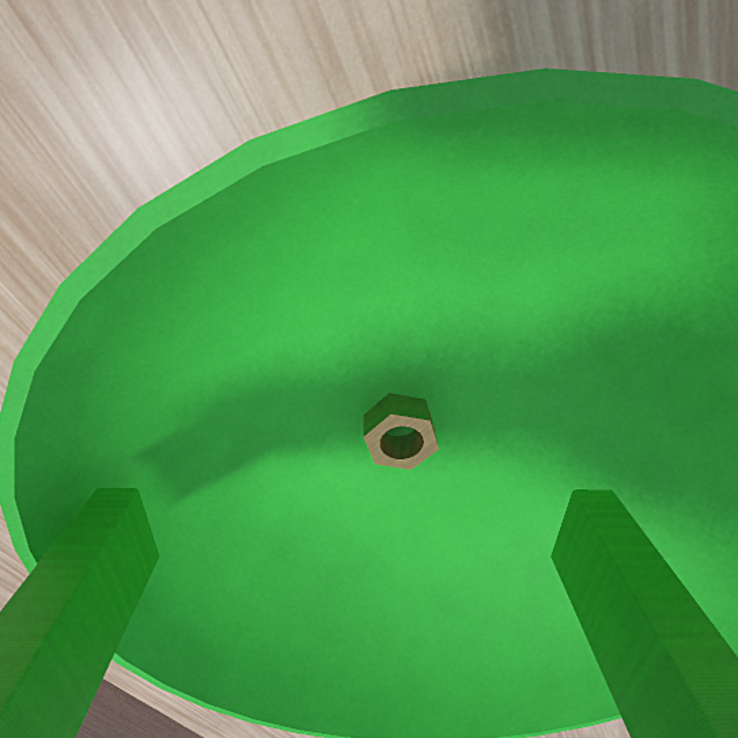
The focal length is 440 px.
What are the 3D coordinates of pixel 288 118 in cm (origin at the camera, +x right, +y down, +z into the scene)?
(-1.7, -5.3, 9.4)

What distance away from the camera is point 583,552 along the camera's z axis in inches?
3.80

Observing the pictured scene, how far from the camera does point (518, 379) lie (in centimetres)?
12.6

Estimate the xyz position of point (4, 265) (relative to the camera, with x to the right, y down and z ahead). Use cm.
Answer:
(-9.2, -2.6, 11.0)

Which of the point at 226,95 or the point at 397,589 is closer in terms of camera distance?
the point at 226,95

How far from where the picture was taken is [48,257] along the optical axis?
4.30 inches

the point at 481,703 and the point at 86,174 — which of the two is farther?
the point at 481,703

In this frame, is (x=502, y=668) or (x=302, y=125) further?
(x=502, y=668)

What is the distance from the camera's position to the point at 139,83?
9.0 centimetres

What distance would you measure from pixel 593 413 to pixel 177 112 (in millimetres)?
133

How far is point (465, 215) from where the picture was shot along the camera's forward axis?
8.6 centimetres

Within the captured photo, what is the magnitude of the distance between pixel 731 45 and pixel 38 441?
0.506 ft

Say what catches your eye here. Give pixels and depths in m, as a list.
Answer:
- bowl [451, 295]: 0.111 m
- nut [404, 445]: 0.133 m

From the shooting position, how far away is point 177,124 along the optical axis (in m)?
0.094

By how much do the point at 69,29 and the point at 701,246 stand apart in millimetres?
128

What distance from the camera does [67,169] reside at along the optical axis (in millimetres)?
98

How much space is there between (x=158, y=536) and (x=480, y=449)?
0.099m

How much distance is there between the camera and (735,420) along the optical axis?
112 mm
